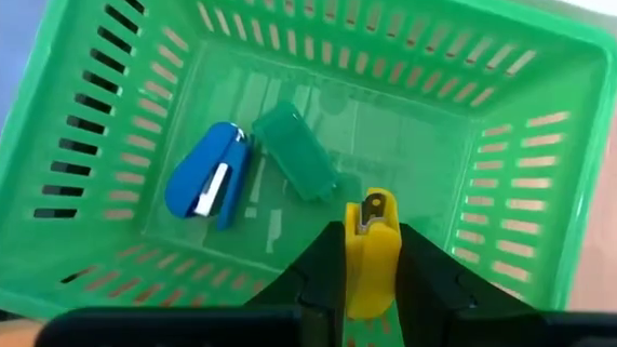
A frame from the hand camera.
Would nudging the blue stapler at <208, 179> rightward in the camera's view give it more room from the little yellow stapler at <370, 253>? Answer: No.
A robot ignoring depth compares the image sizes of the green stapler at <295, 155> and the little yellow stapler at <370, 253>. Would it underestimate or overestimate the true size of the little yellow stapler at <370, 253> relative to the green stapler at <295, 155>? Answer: Overestimate.
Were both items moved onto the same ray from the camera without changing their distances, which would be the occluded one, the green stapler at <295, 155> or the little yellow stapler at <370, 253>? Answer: The green stapler.
